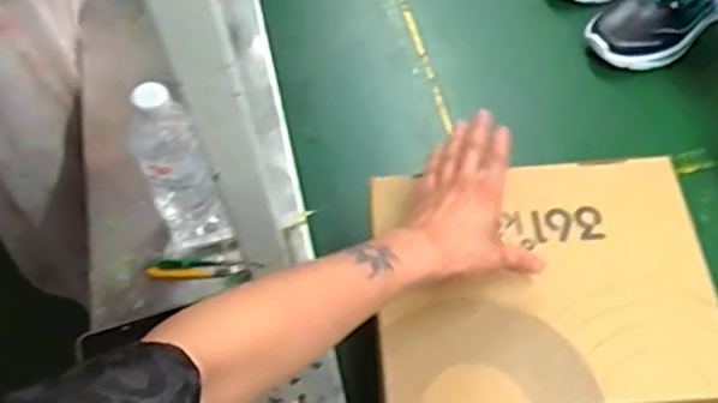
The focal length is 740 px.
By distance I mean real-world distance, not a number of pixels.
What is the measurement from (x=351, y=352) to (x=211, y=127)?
313mm

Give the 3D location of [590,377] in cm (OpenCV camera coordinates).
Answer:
(19.3, 14.7, 61.7)

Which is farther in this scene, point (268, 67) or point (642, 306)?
point (268, 67)

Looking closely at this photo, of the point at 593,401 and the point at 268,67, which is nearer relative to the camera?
the point at 593,401

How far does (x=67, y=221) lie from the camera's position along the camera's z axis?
1.082m

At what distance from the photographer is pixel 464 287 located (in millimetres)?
673

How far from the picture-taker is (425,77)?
3.072ft

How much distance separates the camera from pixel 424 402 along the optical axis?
0.614 metres

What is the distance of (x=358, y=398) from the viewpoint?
27.85 inches

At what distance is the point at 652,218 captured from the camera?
26.95 inches

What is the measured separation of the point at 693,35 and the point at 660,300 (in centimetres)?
41.5

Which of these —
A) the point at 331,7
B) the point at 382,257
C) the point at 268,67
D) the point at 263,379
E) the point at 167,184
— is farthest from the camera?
the point at 331,7

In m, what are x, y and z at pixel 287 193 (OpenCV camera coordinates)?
(-0.078, -0.009, 0.807)

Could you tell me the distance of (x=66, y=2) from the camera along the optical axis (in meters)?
0.876

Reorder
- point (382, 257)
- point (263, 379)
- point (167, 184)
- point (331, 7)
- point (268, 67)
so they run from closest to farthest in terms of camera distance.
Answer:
point (263, 379) < point (382, 257) < point (167, 184) < point (268, 67) < point (331, 7)

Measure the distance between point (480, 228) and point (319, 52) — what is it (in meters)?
0.458

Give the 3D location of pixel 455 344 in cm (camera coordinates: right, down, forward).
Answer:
(8.5, 12.5, 64.7)

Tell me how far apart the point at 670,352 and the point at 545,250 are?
13.5cm

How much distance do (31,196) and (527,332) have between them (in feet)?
2.316

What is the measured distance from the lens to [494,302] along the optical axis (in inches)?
26.00

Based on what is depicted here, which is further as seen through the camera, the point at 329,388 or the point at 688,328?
the point at 329,388

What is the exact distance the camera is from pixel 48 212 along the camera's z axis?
1.062 meters

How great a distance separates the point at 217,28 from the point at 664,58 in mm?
669
